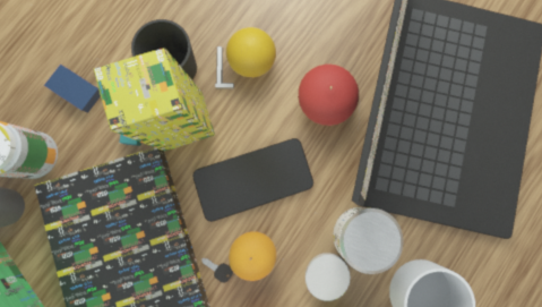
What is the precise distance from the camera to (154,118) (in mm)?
522

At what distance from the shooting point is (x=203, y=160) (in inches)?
28.57

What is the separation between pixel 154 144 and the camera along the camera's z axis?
65.6cm

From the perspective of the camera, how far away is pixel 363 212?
60.2 centimetres

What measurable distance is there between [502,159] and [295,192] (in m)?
0.290

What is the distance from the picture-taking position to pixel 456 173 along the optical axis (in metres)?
0.695

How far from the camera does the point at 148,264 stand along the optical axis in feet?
2.242

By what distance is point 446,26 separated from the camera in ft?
2.341

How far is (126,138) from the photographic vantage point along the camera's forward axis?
0.710 meters

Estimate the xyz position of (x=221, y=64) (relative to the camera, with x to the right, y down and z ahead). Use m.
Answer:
(-0.067, -0.124, 0.728)

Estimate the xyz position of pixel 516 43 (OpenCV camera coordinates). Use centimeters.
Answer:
(35.3, -15.8, 70.8)

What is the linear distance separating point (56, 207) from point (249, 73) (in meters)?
0.292

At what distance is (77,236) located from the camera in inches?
27.18

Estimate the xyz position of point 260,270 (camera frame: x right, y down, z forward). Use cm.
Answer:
(-1.0, 14.2, 66.0)
